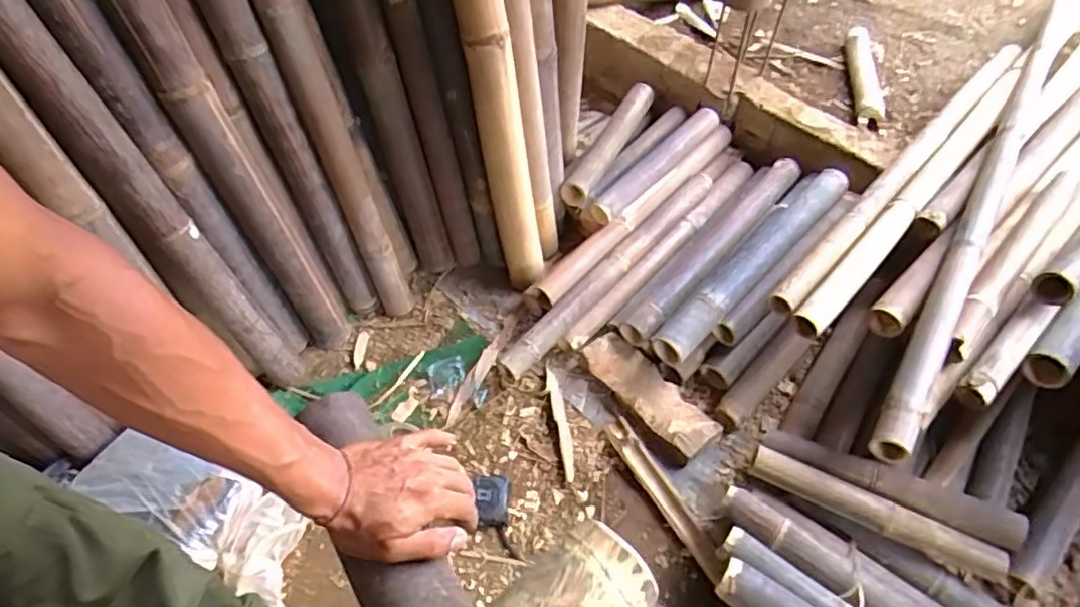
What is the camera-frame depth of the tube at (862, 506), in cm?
101.8
